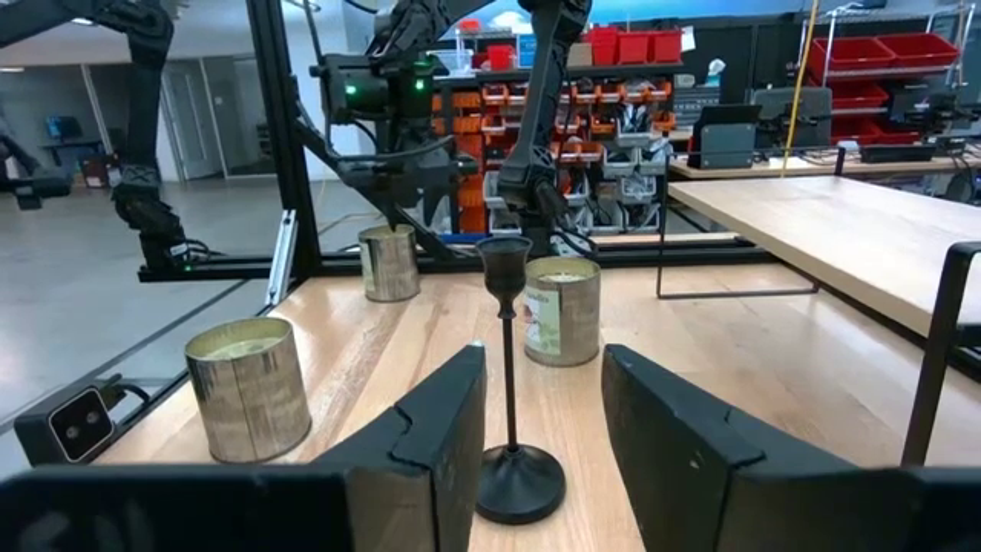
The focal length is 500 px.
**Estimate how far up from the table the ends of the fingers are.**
about 19.2 centimeters

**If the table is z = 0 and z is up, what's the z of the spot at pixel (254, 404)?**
about 4.9 centimeters

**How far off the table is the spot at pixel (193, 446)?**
about 0.0 centimeters

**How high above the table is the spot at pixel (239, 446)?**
about 1.6 centimeters

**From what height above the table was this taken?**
about 24.7 centimeters

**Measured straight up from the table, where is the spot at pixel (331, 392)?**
about 0.0 centimeters

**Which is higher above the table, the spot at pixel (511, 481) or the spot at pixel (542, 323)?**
the spot at pixel (542, 323)

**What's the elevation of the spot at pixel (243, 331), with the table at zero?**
about 8.2 centimeters

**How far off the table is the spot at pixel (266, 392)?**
about 5.5 centimeters

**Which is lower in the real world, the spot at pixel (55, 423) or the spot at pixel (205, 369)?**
the spot at pixel (55, 423)

